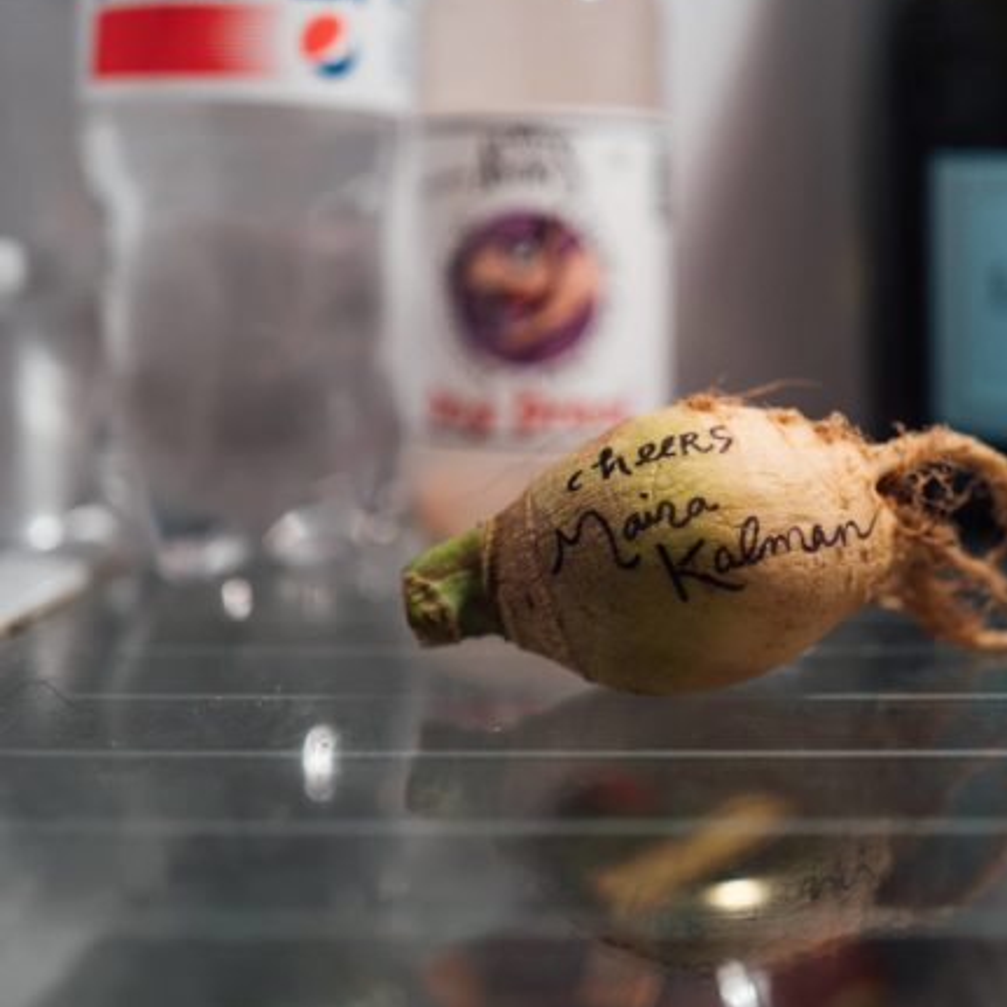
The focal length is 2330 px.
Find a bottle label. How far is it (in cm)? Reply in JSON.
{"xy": [533, 281], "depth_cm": 54.5}
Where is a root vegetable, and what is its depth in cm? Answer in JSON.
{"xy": [741, 550], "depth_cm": 40.6}
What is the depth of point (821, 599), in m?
0.415
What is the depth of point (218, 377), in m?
0.596
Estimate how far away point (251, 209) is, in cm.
60.6
